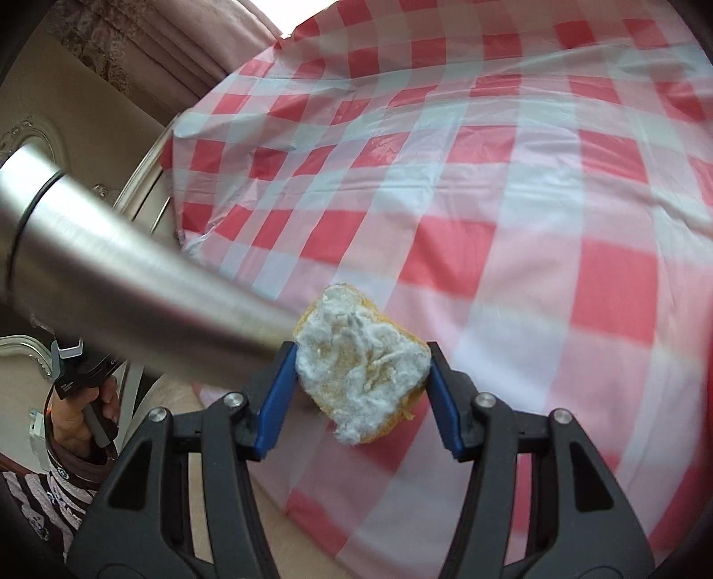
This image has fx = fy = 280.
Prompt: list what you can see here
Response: A checked cloth, black gripper fingers with blue pads, a yellowish piece with a white coating, a brushed metal cylinder, a curtain, and a person's hand on a black device.

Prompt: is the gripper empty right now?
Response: No, it's holding something.

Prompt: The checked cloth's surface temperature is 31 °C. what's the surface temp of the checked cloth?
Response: 31 °C

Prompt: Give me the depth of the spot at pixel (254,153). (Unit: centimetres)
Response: 37.9cm

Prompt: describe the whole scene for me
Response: A two-fingered gripper holds a small yellowish piece coated in something white, over a surface covered with a checked cloth. A brushed metal cylinder comes in from the left. Behind it, a person's hand grips a black device, with ornate furniture and a curtain in the background.

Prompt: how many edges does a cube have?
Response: 12

